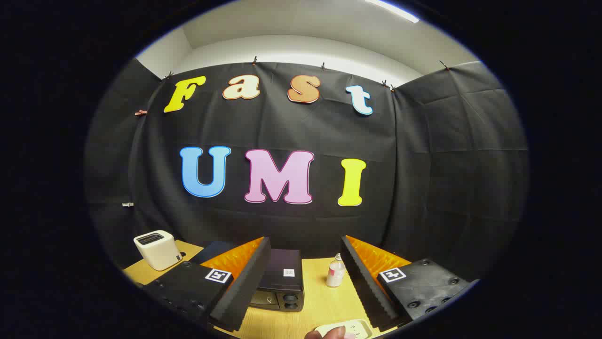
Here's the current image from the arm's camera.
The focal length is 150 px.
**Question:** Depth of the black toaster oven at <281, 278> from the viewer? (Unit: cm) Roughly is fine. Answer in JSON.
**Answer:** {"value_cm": 31}

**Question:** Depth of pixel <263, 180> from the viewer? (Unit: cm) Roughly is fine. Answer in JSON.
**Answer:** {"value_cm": 79}

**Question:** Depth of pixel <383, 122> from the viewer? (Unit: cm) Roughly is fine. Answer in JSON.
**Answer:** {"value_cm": 97}

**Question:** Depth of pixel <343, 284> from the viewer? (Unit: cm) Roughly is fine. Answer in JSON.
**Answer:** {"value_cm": 45}

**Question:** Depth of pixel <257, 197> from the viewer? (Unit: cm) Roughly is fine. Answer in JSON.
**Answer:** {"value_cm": 78}

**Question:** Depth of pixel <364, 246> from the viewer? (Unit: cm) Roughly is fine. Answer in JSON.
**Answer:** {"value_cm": 11}

